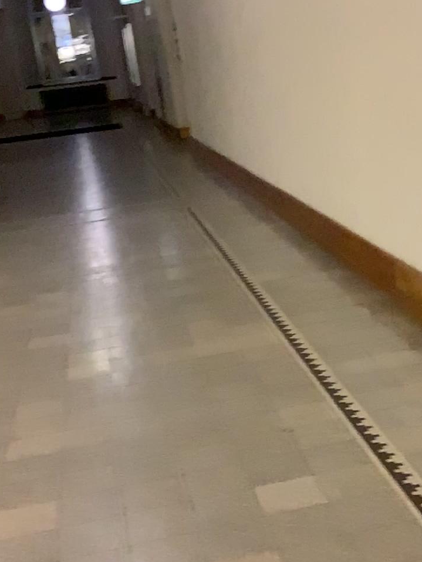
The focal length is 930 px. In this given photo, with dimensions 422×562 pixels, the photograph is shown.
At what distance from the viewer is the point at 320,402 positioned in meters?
3.49

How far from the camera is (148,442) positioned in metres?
3.36

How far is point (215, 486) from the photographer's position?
9.65ft

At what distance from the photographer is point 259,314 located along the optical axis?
4.71 meters

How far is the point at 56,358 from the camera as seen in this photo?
175 inches

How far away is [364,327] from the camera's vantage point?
14.3 feet

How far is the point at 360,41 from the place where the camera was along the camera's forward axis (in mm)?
4642

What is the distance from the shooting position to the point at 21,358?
452 cm

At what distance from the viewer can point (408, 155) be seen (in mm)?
4211
